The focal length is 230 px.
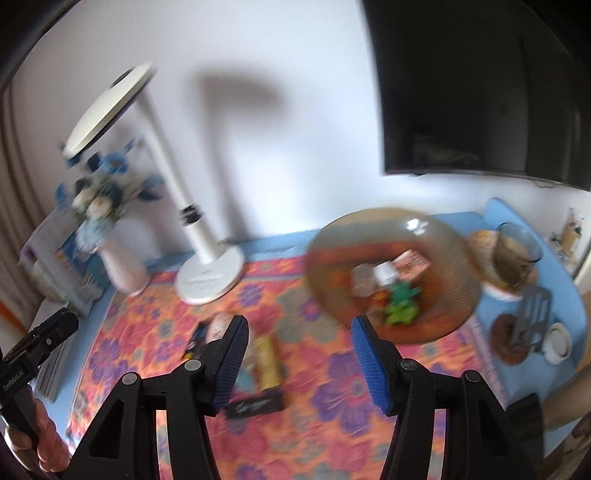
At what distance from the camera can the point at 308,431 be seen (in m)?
0.217

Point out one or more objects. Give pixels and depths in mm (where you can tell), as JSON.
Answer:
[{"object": "black box", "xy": [258, 404], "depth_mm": 242}, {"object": "yellow packet", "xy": [267, 360], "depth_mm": 289}, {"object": "brown glass plate", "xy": [450, 286]}, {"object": "small white bowl", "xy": [557, 341]}, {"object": "glass cup", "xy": [515, 258]}]

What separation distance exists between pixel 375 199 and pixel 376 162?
0.279 ft

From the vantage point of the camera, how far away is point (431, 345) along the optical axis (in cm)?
26.3

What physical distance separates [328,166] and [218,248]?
283 mm

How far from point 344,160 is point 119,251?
1.720 ft

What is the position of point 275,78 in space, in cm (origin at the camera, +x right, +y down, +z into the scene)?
(-3.9, -31.8, 30.0)

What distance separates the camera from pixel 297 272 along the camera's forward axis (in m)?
0.415

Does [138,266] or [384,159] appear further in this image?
[138,266]

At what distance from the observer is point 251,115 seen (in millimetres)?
347

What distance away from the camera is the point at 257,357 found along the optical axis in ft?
0.969

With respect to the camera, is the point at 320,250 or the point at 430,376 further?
the point at 320,250

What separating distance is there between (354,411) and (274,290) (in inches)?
9.44

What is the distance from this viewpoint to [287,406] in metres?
0.246

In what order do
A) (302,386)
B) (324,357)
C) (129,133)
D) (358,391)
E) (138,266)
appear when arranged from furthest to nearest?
(138,266), (129,133), (324,357), (302,386), (358,391)

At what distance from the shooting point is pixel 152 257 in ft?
1.873

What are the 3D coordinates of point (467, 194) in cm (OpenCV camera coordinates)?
(42.3, -16.9, 43.7)

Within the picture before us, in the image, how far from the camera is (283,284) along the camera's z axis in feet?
1.316
